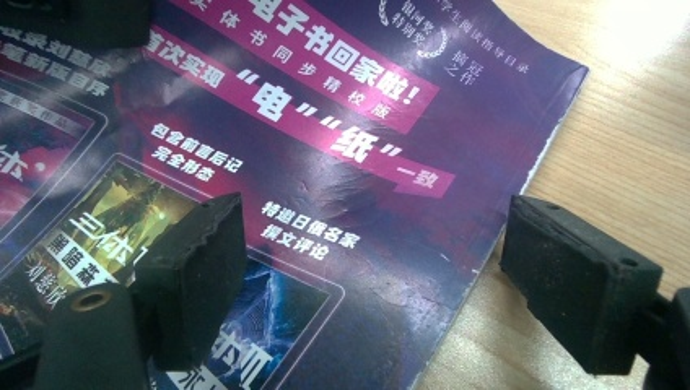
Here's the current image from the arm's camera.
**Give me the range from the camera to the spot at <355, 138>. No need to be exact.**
0.12 metres

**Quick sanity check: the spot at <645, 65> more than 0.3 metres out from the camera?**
no

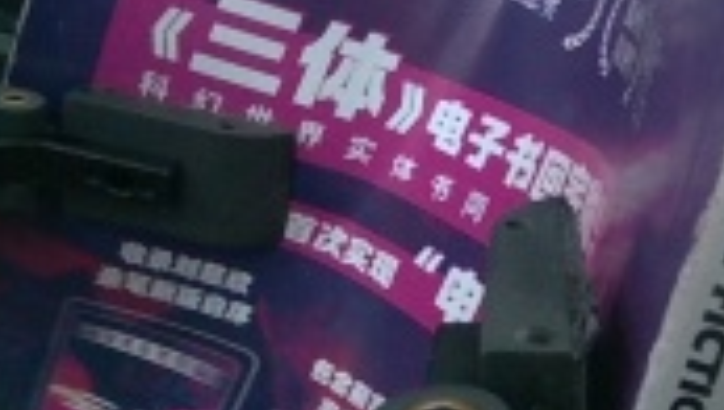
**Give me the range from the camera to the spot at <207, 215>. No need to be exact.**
0.18 metres

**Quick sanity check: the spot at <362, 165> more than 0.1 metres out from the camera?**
yes

